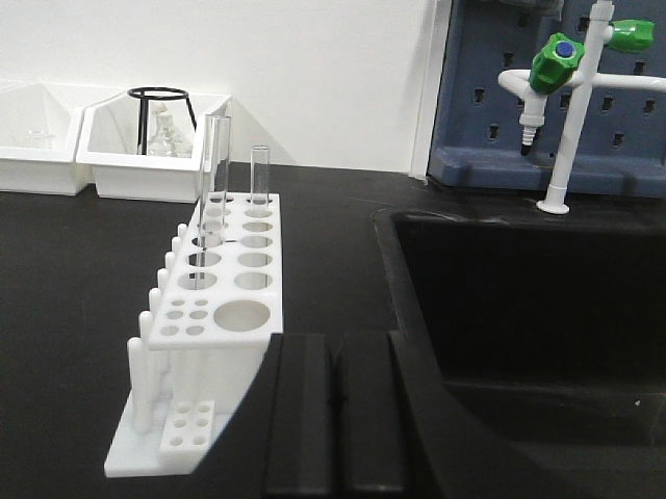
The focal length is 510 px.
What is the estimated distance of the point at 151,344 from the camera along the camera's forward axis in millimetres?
264

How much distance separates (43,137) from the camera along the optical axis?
801 millimetres

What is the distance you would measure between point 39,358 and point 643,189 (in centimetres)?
82.7

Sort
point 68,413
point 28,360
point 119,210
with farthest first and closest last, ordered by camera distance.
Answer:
1. point 119,210
2. point 28,360
3. point 68,413

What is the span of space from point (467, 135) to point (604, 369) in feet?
1.370

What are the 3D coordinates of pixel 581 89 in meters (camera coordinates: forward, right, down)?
(0.693, 0.329, -0.191)

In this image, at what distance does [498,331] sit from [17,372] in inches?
24.30

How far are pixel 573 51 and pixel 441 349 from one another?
45.3 cm

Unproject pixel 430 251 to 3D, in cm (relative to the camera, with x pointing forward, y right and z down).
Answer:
(72.3, 13.6, 2.5)

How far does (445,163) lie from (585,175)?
0.213 m

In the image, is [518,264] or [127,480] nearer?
[127,480]

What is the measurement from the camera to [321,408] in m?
0.090

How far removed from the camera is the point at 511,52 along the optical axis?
80.1cm

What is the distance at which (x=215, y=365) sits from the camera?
1.024ft

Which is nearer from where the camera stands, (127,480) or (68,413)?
(127,480)

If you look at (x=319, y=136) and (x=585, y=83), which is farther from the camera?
(x=319, y=136)

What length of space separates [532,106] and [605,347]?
0.423 meters

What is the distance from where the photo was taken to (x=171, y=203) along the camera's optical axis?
69.7 cm

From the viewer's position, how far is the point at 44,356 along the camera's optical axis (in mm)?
390

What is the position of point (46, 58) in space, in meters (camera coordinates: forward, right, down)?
(0.829, -0.456, -0.279)

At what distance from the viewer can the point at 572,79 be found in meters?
0.679

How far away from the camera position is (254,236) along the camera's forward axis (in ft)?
1.262

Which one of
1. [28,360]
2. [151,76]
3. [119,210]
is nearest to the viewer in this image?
[28,360]
